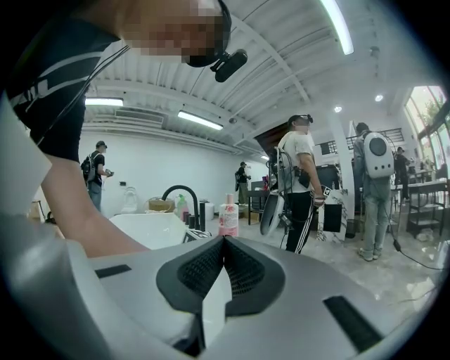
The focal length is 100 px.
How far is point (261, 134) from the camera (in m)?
3.341
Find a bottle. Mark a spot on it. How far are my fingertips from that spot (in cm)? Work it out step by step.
Where the fingertips would meet: pixel (219, 231), depth ≈ 10.7 cm
Bottle: pixel (226, 217), depth ≈ 30.6 cm
Ahead = object depth - fingertip depth = 30.6 - 10.7 = 19.9 cm
Right of the fingertips ≈ 1.0 cm
Down from the fingertips ≈ 5.4 cm
Straight-line distance = sqrt(ahead^2 + right^2 + down^2) = sqrt(19.9^2 + 1.0^2 + 5.4^2) = 20.6 cm
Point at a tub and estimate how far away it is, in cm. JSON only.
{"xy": [141, 228], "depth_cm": 90.3}
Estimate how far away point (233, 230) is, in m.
0.309
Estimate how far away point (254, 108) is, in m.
2.354
